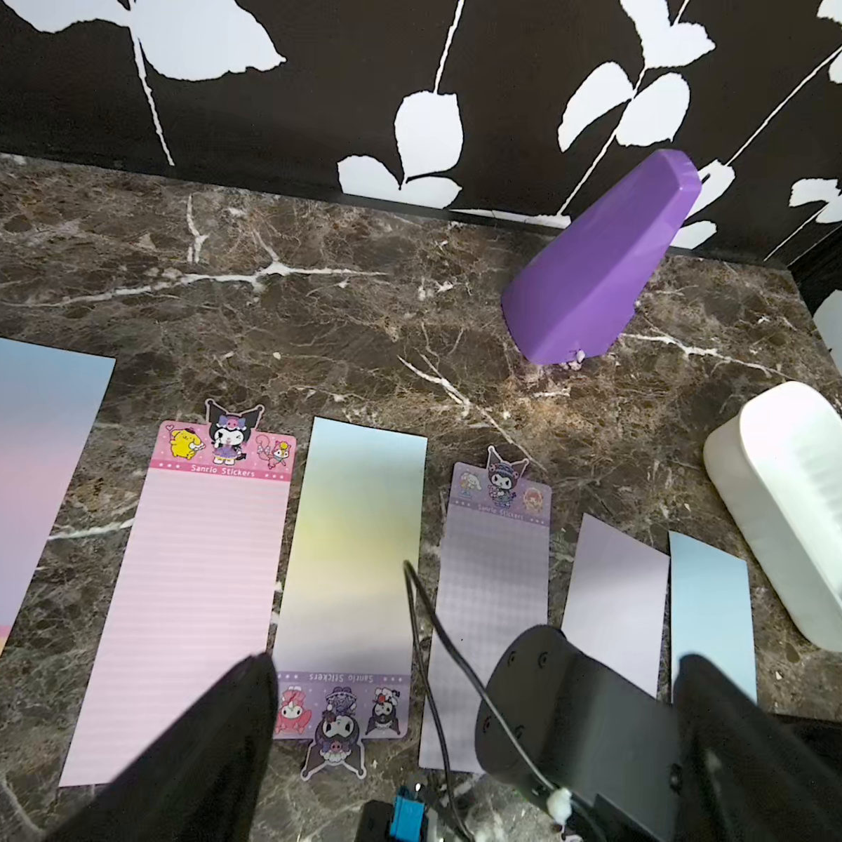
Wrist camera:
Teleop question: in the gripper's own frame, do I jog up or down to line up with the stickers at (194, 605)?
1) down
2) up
1

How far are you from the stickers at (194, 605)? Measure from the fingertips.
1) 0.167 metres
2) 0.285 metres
2

